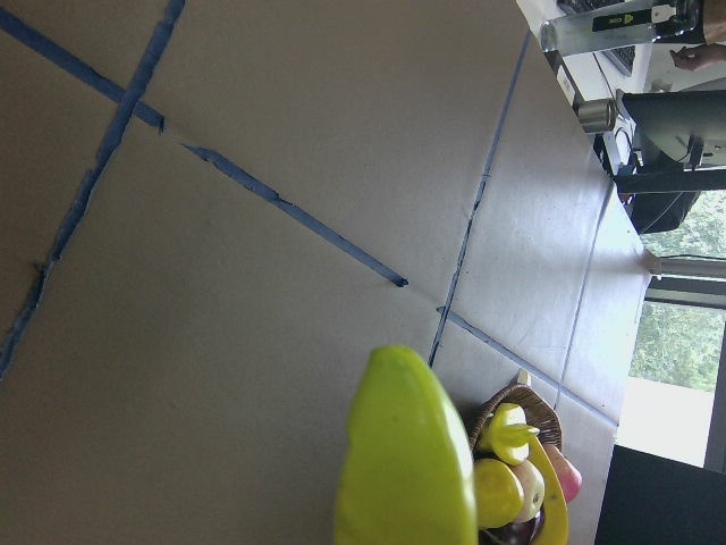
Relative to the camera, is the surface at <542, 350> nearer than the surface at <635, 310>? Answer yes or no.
Yes.
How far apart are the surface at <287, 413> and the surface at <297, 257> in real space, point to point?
128 millimetres.
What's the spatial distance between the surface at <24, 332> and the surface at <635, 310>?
1216 millimetres.
